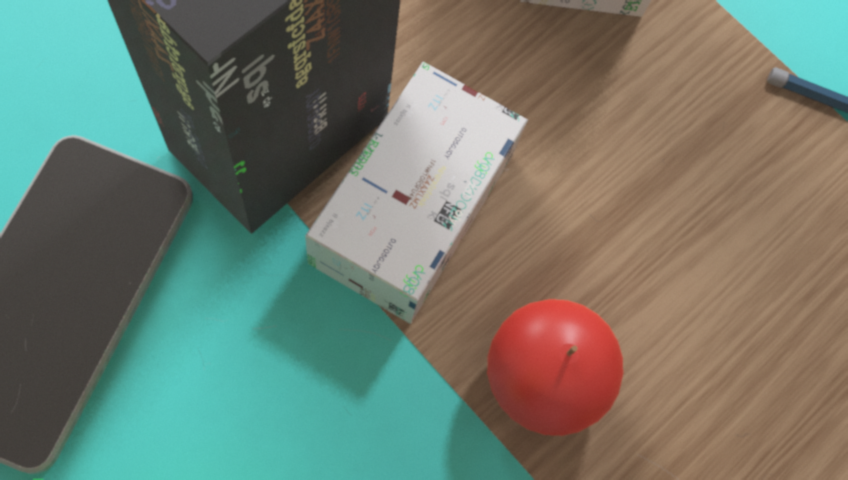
Prompt: How far is the spot at x=777, y=385 from me, looking through this camera? No need to be exact. Spell it out.
Response: Forty-seven centimetres.

Prompt: From where the camera stands, is the spot at x=27, y=302 or the spot at x=793, y=101 closer?
Response: The spot at x=27, y=302.

Prompt: What's the camera depth reading for the box at x=414, y=192? No need to be exact. Spell it out.
Response: Forty-four centimetres.

Prompt: Compared with the spot at x=516, y=15, is the phone at x=74, y=286 farther from the camera? Answer yes or no.
Response: No.

Prompt: What's the depth of the spot at x=105, y=161 in this frame? No need to be exact. Spell it out.
Response: Forty-seven centimetres.

Prompt: Is it the case that the spot at x=169, y=195 lies farther from the camera than the spot at x=269, y=128? Answer yes or no.
Response: Yes.

